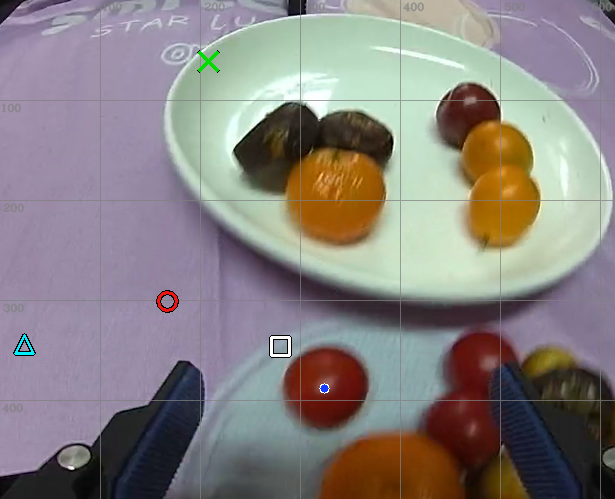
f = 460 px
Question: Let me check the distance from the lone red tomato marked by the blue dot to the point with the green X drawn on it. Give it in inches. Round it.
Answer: 8

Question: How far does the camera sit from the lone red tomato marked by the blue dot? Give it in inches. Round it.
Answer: 6

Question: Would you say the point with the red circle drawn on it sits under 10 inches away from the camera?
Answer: yep

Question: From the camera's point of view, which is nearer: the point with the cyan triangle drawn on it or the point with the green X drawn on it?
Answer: point with the cyan triangle drawn on it

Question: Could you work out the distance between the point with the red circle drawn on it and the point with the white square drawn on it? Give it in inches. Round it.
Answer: 2

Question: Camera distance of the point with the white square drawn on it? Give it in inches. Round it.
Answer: 7

